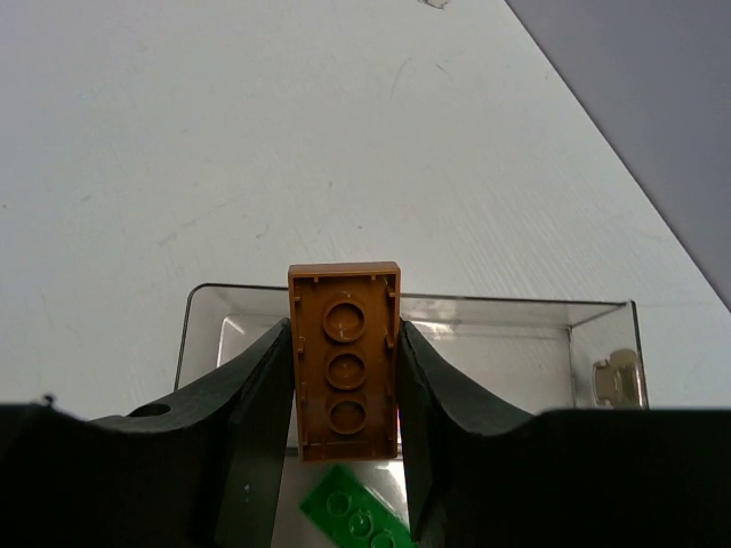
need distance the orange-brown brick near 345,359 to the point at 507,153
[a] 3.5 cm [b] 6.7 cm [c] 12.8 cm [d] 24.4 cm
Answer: d
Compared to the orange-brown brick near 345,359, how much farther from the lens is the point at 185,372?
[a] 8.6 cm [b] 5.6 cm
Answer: a
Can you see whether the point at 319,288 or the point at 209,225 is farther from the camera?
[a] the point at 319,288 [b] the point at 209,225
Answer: b
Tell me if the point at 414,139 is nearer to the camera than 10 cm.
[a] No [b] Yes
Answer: a
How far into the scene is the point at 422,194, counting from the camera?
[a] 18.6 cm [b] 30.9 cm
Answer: b
